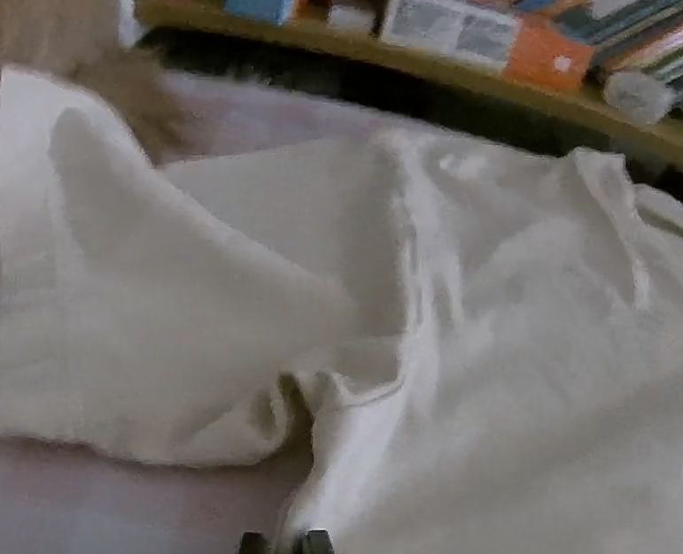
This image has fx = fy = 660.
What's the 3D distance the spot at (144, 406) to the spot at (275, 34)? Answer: The distance from the spot at (144, 406) to the spot at (275, 34) is 30.2 cm.
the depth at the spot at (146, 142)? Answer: Along the camera's viewing axis, the spot at (146, 142) is 31.3 cm out.
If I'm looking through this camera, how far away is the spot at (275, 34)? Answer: Seen from the camera, the spot at (275, 34) lies at a depth of 42.2 cm.
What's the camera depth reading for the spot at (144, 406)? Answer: Relative to the camera, the spot at (144, 406) sits at a depth of 20.0 cm.
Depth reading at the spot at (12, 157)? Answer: Along the camera's viewing axis, the spot at (12, 157) is 23.1 cm out.
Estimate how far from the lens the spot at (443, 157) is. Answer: In camera coordinates, the spot at (443, 157) has a depth of 38.5 cm.
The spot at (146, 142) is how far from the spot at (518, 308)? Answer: A string stretched from the spot at (518, 308) to the spot at (146, 142) would measure 19.2 cm.
